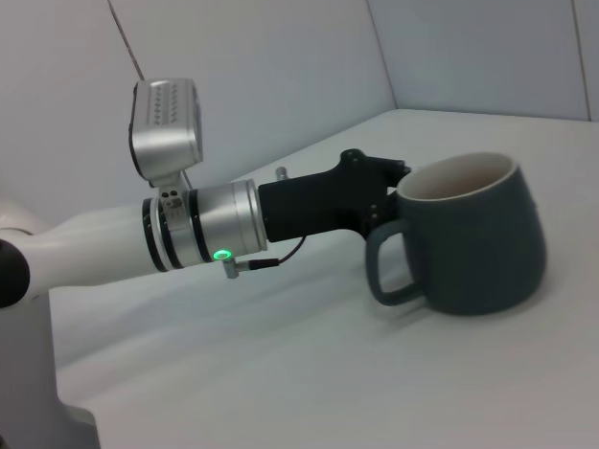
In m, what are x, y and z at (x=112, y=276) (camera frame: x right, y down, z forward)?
(-0.140, 0.039, 0.439)

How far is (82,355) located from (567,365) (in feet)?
1.295

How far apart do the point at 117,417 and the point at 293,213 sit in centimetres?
19.2

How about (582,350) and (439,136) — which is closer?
(582,350)

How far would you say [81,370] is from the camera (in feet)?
1.627

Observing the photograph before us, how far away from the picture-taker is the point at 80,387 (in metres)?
0.471

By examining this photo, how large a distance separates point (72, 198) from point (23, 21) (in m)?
0.236

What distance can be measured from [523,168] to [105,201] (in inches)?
22.20

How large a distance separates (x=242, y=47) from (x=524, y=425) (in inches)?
27.58

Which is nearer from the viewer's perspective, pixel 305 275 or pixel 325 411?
pixel 325 411

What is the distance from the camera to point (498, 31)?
2.272ft

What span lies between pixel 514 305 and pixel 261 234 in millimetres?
182

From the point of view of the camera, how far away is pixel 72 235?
0.429m

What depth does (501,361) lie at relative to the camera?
0.341 metres

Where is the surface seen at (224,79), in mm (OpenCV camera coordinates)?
(-110, -214, 862)

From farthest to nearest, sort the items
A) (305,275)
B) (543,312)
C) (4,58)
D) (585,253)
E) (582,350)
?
1. (4,58)
2. (305,275)
3. (585,253)
4. (543,312)
5. (582,350)

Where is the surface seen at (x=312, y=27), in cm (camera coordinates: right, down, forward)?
(2.1, -30.3, 89.3)

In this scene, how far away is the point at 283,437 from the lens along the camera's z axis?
34.2cm

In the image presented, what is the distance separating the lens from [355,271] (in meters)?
0.499

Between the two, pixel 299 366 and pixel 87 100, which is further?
pixel 87 100

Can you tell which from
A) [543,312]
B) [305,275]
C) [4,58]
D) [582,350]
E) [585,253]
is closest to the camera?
[582,350]

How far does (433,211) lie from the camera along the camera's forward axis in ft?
1.208

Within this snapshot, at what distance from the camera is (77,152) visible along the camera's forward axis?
2.649 ft
